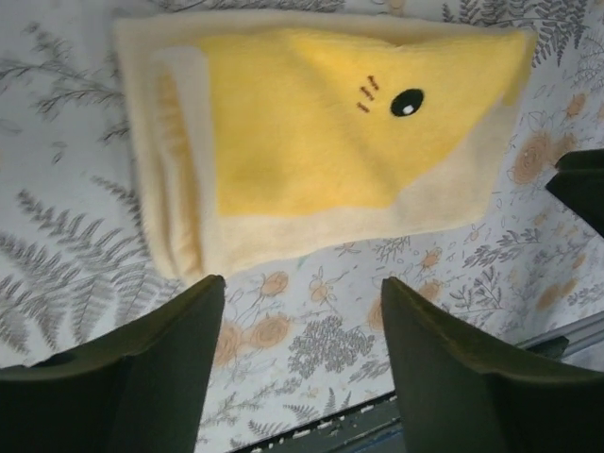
### Distance from camera to the surface at (427, 120): does it exceed 10 cm?
A. No
B. Yes
B

### In terms of distance from the camera, does the surface at (68, 136) exceed the surface at (576, 234)?
A. Yes
B. No
B

### Which is the more faraway one, the surface at (178, 300) or the surface at (293, 340)?
A. the surface at (293, 340)
B. the surface at (178, 300)
A

### Tell me how far into the scene the surface at (338, 114) sits, measured from the camera.
A. 43.1 cm
B. 20.2 cm
C. 9.4 cm
B

### Now find how far the surface at (178, 300) is from the surface at (338, 114).
A. 18.0 cm
B. 25.6 cm
C. 8.9 cm
D. 12.7 cm
D

### Is the surface at (8, 76) more than 8 cm from where the picture was taken?
A. No
B. Yes
B

